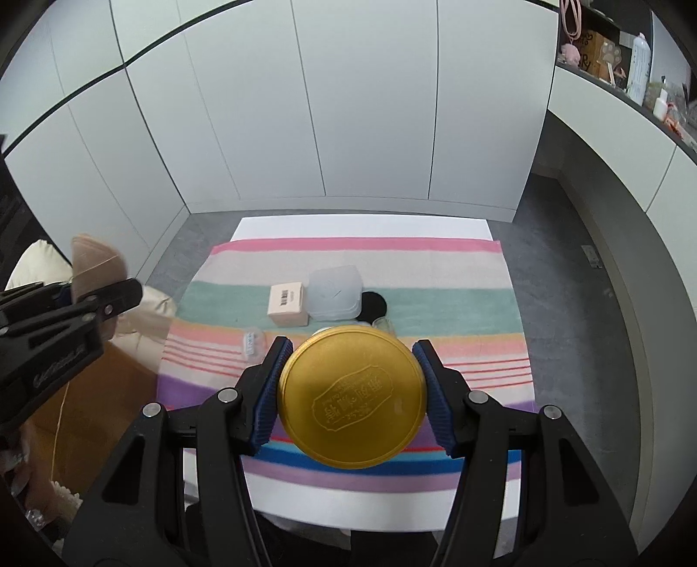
camera to the spot at pixel x=521, y=135 distance pls
Answer:
Around 830 millimetres
Let me check the distance from the gold lid @ x=349, y=371 to the translucent lidded box @ x=334, y=292.
Answer:
Around 306 millimetres
Checking: how far is the blanket @ x=458, y=305 from the small pale carton @ x=286, y=303?
Answer:
Around 263 millimetres
What depth does the camera see the gold lid @ x=349, y=371 at?
Answer:
Around 92 millimetres
